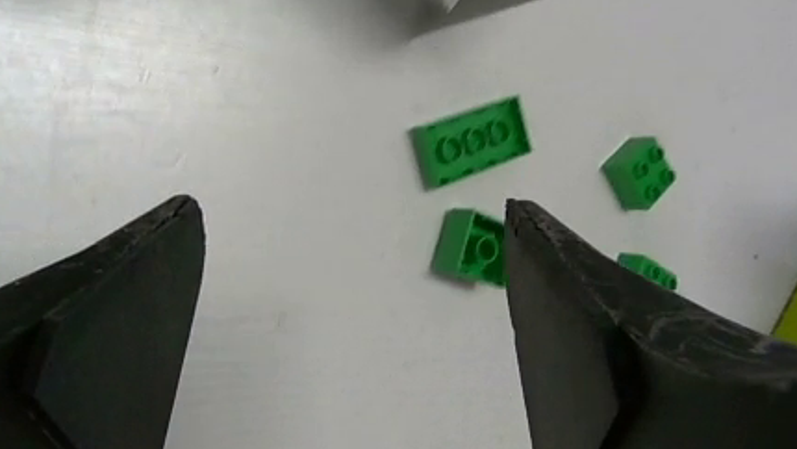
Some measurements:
I'm curious how wide the green lego at pixel (458, 145) is. (in inches)
Answer:
1.2
The small green brick at pixel (468, 255) is how far from the green lego at pixel (458, 145), in inches?
Answer:
2.1
For this image, determine the depth of the small green brick at pixel (468, 255). (in inches)
Answer:
14.2
